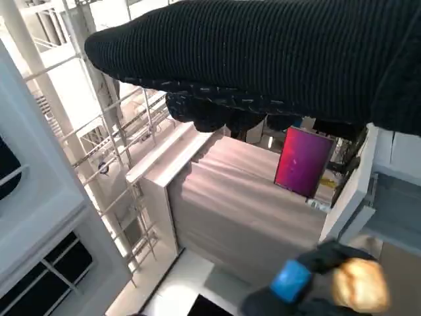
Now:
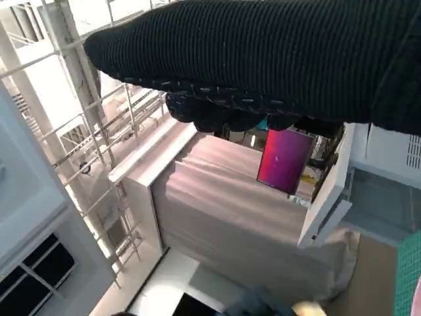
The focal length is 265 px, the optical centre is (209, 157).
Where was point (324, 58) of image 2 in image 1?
on the gripper
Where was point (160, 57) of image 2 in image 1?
on the gripper
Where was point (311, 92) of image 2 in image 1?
on the gripper
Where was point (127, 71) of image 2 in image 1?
on the gripper
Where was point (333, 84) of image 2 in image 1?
on the gripper
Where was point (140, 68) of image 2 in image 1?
on the gripper
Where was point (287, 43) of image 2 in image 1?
on the gripper
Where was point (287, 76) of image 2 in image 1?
on the gripper
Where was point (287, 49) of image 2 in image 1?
on the gripper
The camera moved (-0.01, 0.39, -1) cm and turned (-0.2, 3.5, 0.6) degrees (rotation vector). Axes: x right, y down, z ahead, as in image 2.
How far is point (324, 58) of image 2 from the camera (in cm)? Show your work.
Same point in image 1: it moves with the camera, so can't triangulate
Estimated depth ≈ 6.2 cm
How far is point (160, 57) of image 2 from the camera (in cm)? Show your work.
Same point in image 1: it moves with the camera, so can't triangulate
Estimated depth ≈ 7.8 cm
